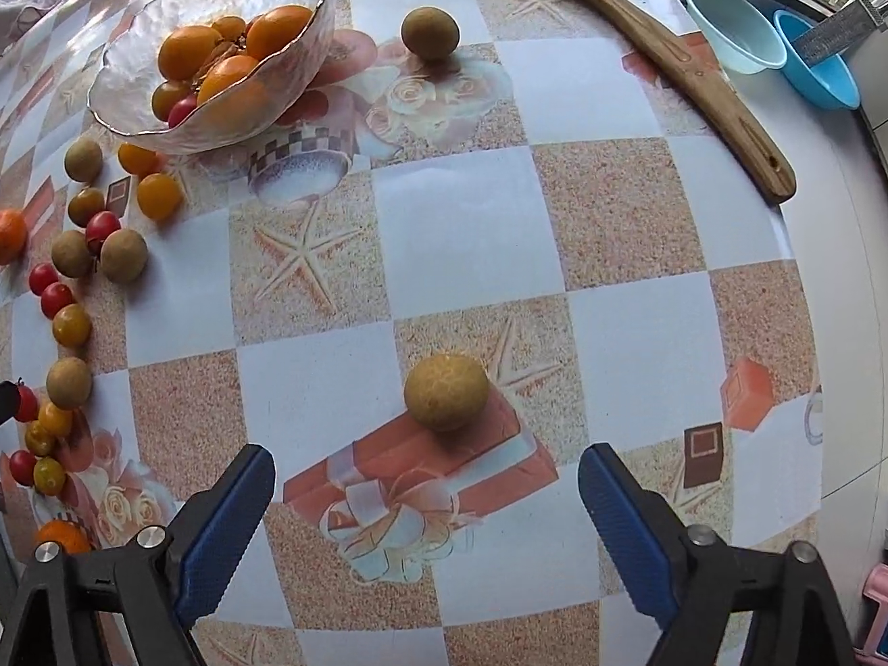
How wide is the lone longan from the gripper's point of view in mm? 28 mm
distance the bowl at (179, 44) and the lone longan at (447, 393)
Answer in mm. 209 mm
